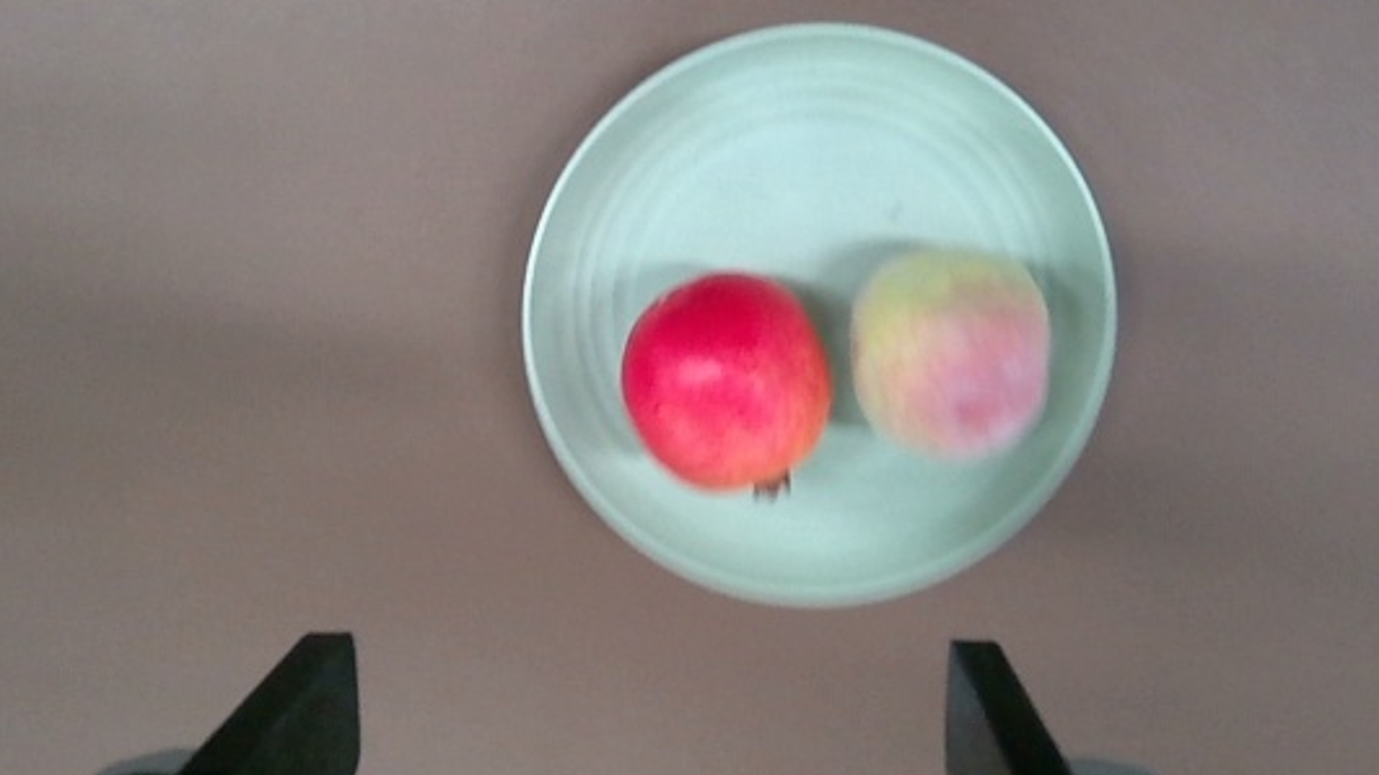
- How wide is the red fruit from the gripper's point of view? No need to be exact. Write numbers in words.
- Three inches.
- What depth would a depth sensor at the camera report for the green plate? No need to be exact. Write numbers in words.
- Fifteen inches.
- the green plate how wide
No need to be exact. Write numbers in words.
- Nine inches.
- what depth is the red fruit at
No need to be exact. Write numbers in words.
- Thirteen inches.
